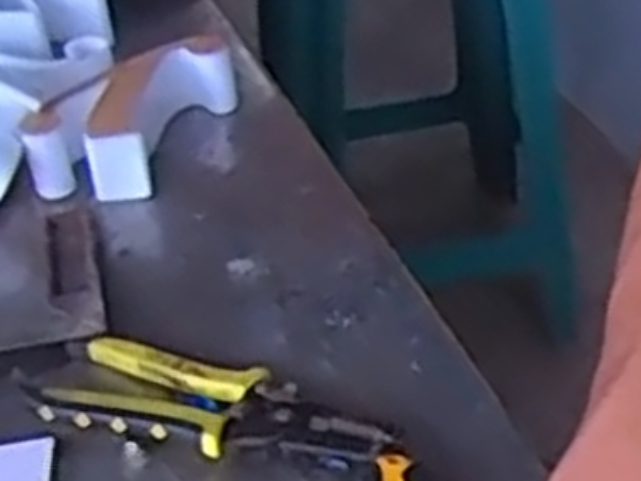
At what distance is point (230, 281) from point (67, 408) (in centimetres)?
12.8

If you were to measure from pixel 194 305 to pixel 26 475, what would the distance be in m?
0.13

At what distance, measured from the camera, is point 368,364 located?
2.067 feet

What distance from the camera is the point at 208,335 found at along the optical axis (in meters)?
0.65

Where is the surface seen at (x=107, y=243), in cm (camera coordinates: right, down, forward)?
(-11.4, 0.2, 72.6)

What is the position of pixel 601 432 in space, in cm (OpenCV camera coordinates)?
(7.4, 5.1, 35.4)

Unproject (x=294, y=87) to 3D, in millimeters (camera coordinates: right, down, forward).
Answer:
(-29, -174, 1559)

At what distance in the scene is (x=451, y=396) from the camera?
606mm

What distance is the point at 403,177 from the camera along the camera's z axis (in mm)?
1932

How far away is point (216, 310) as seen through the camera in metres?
0.67

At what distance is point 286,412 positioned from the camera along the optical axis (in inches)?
23.34

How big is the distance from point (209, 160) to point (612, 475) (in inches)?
19.09

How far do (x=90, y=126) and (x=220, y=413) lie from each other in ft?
0.79

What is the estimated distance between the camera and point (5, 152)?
0.75m

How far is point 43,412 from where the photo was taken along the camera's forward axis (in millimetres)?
597

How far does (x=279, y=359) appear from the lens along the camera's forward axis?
63.4 centimetres
